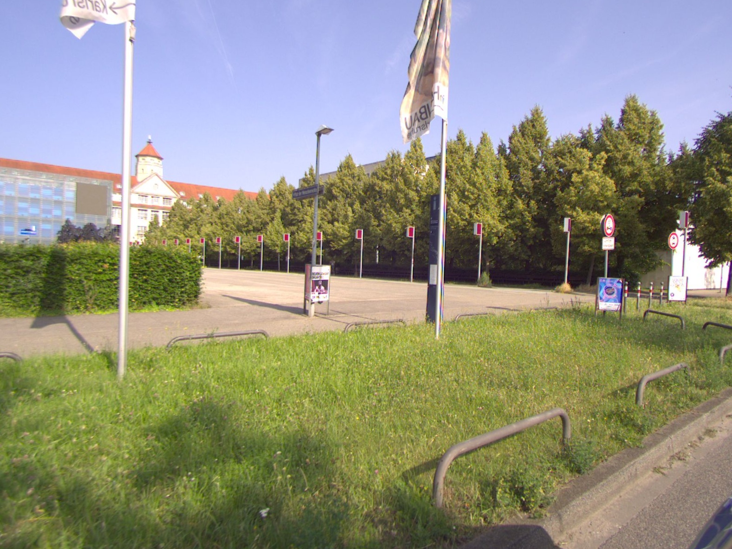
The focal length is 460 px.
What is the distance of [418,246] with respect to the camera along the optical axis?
36040mm

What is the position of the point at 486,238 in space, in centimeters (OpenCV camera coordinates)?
(802, -235, 3061)

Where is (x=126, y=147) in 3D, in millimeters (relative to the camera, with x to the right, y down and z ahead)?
(-2511, -1278, 4859)

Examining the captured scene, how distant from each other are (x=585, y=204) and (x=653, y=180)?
207 inches

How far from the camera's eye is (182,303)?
11819 millimetres

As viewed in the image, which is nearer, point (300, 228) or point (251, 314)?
point (251, 314)

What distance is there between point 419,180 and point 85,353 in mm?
32842

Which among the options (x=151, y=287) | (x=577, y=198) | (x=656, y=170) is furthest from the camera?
(x=656, y=170)

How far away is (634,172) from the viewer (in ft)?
88.1

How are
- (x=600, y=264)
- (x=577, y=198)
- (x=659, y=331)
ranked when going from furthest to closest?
(x=600, y=264) → (x=577, y=198) → (x=659, y=331)

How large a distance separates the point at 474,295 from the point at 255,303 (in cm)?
970

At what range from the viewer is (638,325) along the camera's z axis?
10.2 meters

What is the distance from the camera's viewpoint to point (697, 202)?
22.1m

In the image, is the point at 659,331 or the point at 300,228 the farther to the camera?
the point at 300,228

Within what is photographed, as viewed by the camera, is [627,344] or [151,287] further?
[151,287]

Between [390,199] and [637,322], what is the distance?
96.5ft

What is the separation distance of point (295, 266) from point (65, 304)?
52202mm

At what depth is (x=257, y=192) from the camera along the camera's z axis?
236ft

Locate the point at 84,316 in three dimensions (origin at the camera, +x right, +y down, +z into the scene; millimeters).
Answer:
(-5960, 866, 9883)

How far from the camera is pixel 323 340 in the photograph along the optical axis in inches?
290

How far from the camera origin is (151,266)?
11246mm

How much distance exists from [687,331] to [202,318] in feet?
33.9

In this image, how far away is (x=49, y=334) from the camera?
26.0ft
